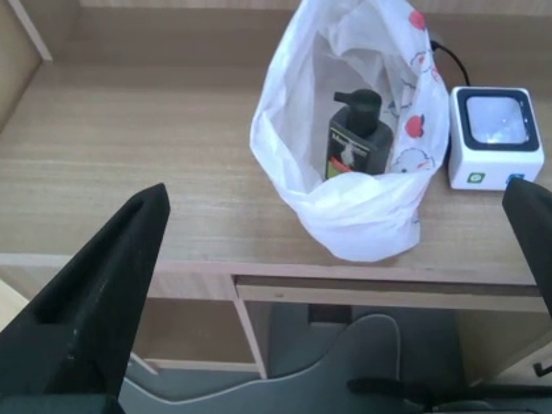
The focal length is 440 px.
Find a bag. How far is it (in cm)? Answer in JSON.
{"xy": [354, 42], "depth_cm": 59.4}
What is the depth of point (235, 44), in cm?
66.6
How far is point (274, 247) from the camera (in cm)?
46.9
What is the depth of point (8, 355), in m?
0.075
